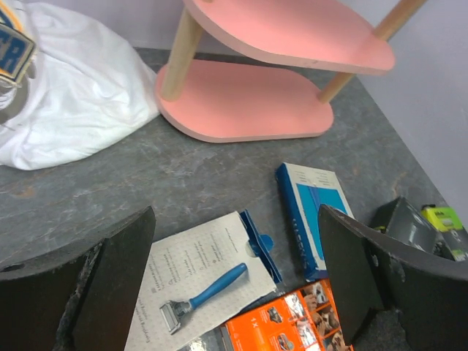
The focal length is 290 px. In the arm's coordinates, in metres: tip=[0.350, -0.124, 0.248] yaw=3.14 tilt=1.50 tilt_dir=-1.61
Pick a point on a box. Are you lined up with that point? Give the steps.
Box: pixel (306, 186)
Where the gripper would land if lowered straight down: (160, 295)
Gap right in the picture ≈ 0.211 m
Gap up in the picture ≈ 0.189 m
Picture right, in the arm's axes = (cos(yaw), sin(yaw)) = (cos(3.14), sin(3.14)) = (-1.000, 0.002)
Picture up, in the arm's axes = (-sin(yaw), cos(yaw)) = (-0.002, -1.000)
Move = gap right × picture right + gap up × picture up = 0.211 × (-1.000, 0.002) + 0.189 × (-0.002, -1.000) = (-0.211, -0.189) m
New position = tip + move = (0.350, -0.124) + (-0.211, -0.189) = (0.139, -0.313) m
Distance to move = √((-0.211)² + (-0.189)²) = 0.283 m
Lined up (within 0.02 m)? 0.283 ≥ 0.02, so no
